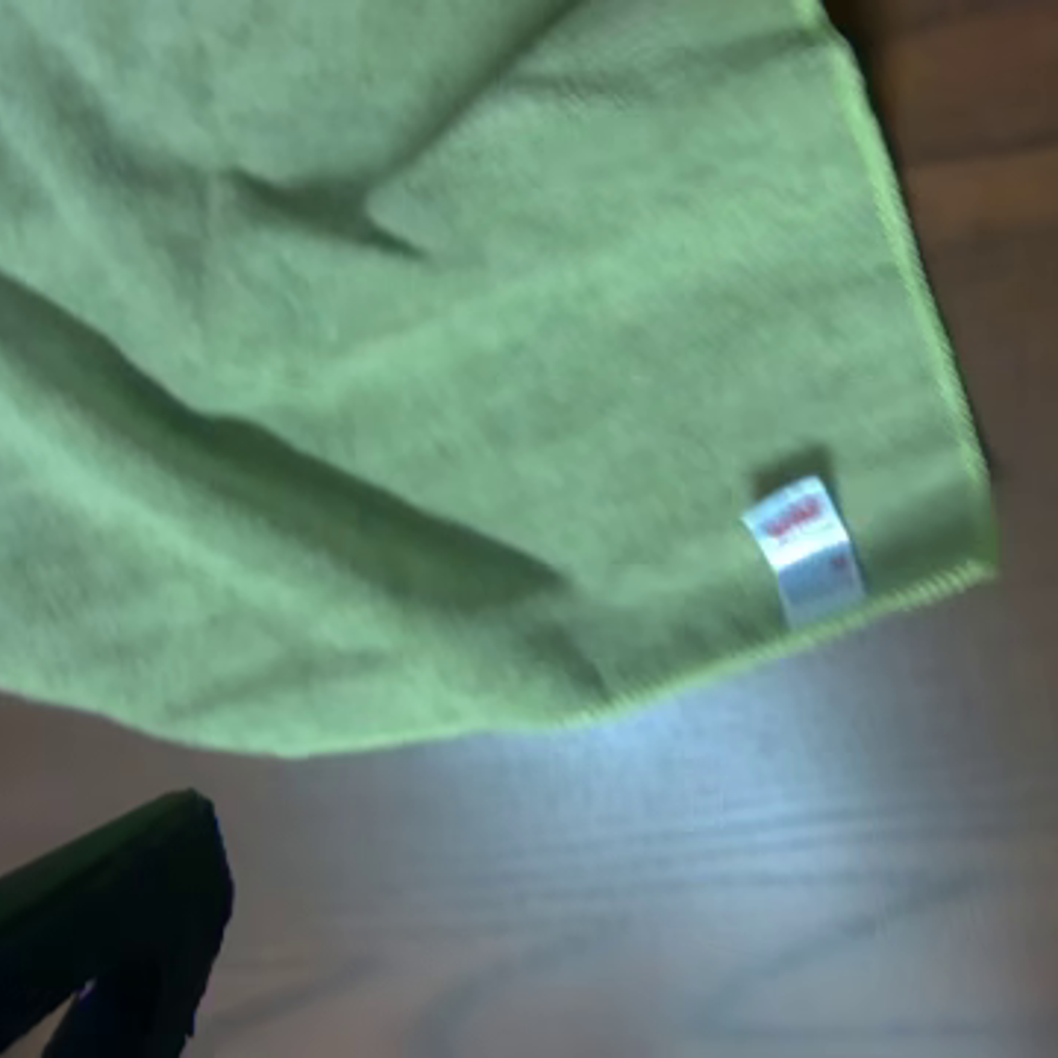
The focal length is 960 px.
Need depth of the little white tag from the camera. I need it in centimetres.
24.1
How far apart, point to point, are the cloth at (x=315, y=321) and the little white tag at (x=797, y=530) in centimetres?
13.0
Before I go further, how long is the little white tag in centimetres?
3.5
Give your best guess for how wide the little white tag is. I need it in centimetres.
2.1
